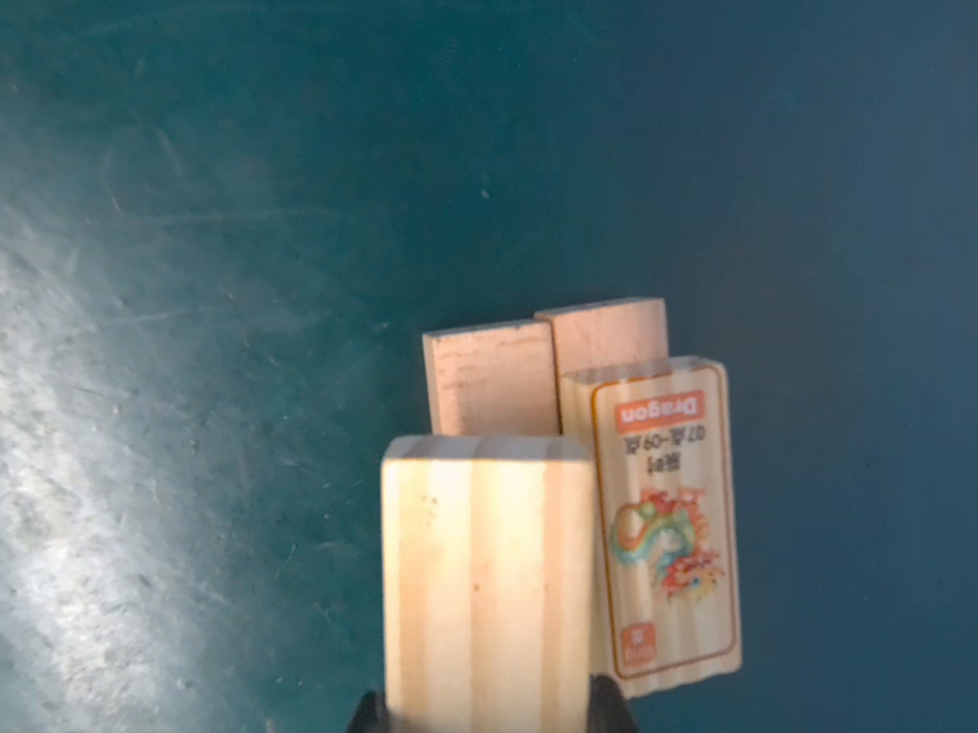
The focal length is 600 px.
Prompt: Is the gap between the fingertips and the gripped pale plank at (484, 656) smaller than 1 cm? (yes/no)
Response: No.

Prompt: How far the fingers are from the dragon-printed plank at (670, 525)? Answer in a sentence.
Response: The dragon-printed plank at (670, 525) sits 55 mm from the gripper's fingertips.

